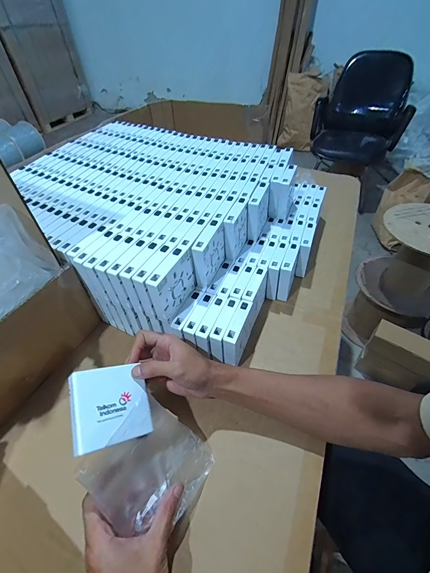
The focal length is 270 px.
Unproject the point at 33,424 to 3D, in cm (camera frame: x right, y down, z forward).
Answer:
(-27.5, 20.9, 41.0)

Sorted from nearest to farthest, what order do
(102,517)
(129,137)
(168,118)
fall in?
(102,517) < (129,137) < (168,118)

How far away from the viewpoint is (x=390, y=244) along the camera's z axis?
66.39 inches

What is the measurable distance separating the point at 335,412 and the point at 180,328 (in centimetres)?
23.9

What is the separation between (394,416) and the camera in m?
0.33

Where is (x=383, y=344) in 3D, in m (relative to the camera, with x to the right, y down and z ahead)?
(0.636, 0.219, 1.025)

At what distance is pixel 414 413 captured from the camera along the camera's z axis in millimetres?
320

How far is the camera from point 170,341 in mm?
380

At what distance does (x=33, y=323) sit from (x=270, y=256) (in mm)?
409

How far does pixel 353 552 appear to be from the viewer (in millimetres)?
411

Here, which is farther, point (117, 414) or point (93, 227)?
point (93, 227)

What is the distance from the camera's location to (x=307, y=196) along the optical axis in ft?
2.17

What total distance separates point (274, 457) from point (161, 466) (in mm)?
149

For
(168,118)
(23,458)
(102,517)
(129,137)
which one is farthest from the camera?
(168,118)

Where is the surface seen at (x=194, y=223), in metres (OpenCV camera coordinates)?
(-0.034, -0.107, 0.459)

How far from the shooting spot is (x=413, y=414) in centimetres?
32.1

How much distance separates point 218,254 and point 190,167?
25.4cm

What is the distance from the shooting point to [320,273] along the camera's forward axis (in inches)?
23.50

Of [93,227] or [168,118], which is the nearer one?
[93,227]

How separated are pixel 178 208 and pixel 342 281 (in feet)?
1.19

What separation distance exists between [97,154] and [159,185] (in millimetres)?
236

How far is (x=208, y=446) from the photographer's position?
1.243 feet
